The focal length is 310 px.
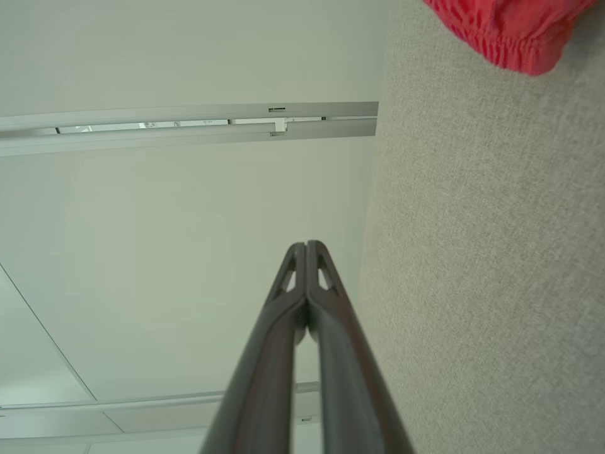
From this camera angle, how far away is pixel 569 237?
13.5 centimetres

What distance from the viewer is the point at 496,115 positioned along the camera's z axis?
0.173 m

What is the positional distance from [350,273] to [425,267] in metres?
0.669

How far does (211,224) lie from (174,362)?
59.1cm

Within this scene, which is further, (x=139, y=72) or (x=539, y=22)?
(x=139, y=72)

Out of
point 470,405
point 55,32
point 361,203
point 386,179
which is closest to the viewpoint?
point 470,405

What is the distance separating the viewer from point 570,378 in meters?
0.137

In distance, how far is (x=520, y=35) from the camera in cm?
11.5

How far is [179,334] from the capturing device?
98.9cm

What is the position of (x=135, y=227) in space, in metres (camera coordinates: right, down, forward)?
(-0.424, 0.003, 0.771)

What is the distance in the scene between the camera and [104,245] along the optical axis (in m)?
0.789

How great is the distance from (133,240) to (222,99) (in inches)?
16.94

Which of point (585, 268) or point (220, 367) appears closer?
point (585, 268)

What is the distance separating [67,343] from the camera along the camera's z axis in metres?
0.962

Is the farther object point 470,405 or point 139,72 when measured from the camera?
point 139,72

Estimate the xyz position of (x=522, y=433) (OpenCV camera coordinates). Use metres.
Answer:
(0.119, 0.112, 0.165)

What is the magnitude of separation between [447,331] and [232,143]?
0.586 metres

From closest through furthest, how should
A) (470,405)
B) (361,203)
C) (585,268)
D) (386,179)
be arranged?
(585,268)
(470,405)
(386,179)
(361,203)

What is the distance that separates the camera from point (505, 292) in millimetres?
174

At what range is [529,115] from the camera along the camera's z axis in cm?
15.2

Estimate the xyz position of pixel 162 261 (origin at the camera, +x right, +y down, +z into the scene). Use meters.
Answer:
(-0.383, 0.096, 0.834)

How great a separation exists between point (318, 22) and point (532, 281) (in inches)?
23.68

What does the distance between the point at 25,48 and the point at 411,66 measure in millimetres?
707
